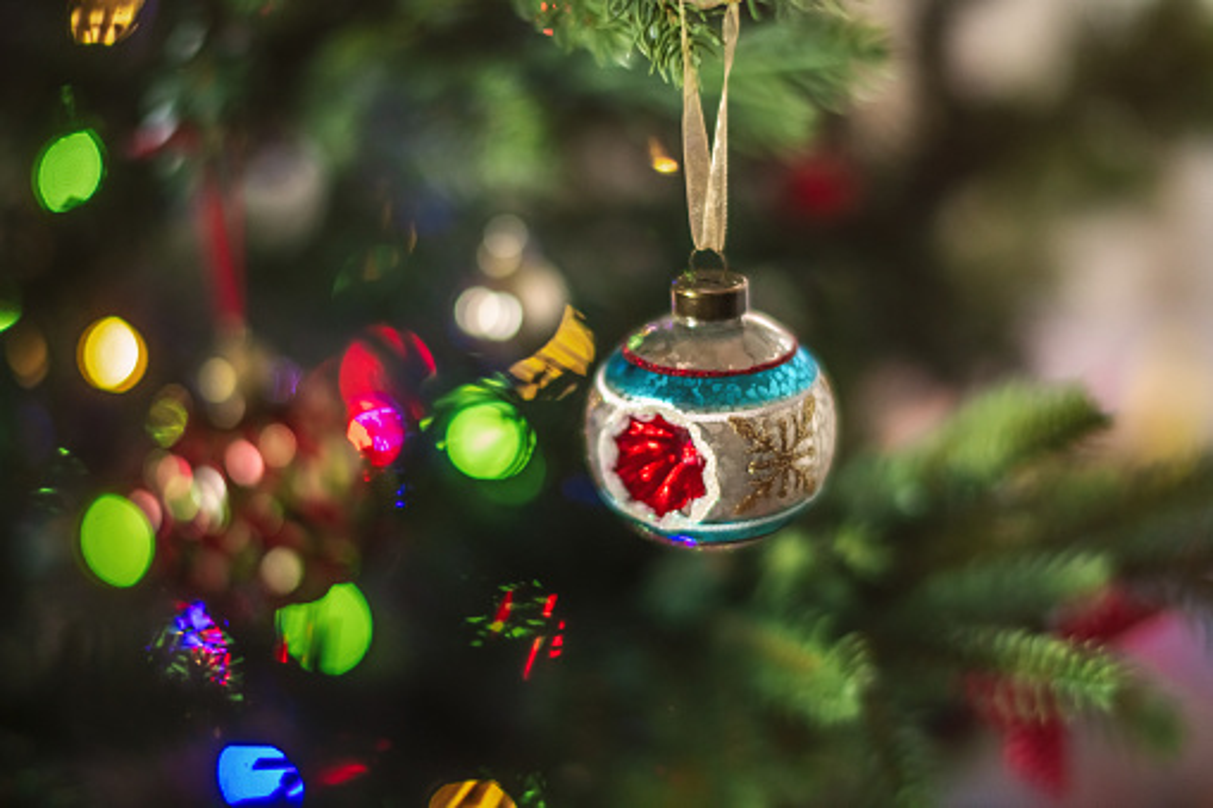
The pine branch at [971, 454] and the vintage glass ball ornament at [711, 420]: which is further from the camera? the pine branch
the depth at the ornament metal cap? 15.3 inches
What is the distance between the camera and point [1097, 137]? 23.7 inches
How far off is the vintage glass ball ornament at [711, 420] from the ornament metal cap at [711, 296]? 1.2 inches
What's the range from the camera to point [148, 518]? 18.7 inches
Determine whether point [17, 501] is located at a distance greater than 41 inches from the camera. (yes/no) no
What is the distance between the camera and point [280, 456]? 18.4 inches
